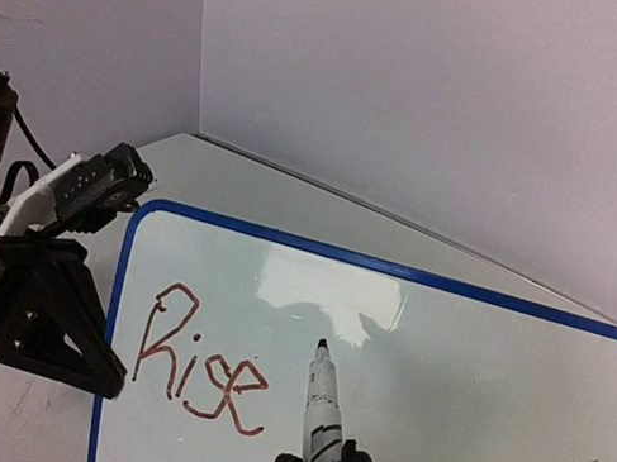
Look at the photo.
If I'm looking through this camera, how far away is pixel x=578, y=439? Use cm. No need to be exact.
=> It's about 16 cm away.
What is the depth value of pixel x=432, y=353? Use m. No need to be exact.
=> That's 0.18 m.
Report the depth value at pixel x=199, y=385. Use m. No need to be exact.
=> 0.20 m, roughly.
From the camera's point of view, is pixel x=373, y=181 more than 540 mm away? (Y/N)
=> Y
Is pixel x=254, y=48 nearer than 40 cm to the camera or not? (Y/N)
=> N
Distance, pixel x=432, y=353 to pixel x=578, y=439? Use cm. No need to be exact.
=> About 8 cm apart.
